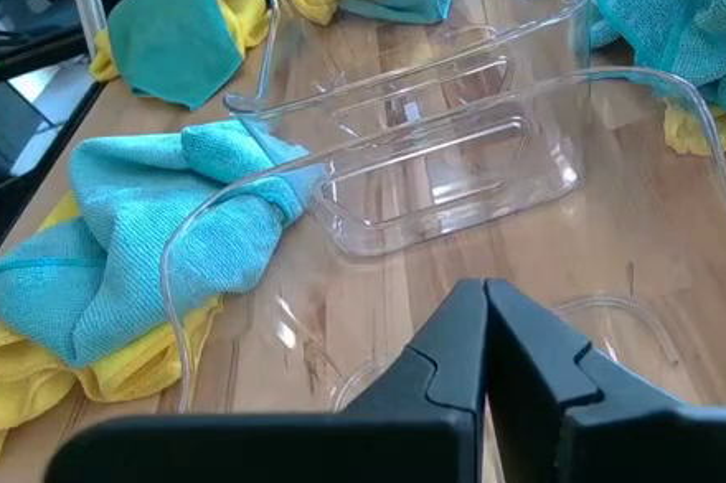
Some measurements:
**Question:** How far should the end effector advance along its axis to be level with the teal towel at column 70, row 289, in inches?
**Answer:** Approx. 5.4 in.

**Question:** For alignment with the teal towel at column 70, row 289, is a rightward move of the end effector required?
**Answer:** no

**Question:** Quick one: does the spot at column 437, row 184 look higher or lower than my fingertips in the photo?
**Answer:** Higher.

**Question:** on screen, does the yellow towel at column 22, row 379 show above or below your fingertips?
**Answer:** Below.

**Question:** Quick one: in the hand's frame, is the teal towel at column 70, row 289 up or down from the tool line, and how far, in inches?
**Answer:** Down 2.9 in.

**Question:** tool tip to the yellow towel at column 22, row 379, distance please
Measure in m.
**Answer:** Roughly 0.270 m.

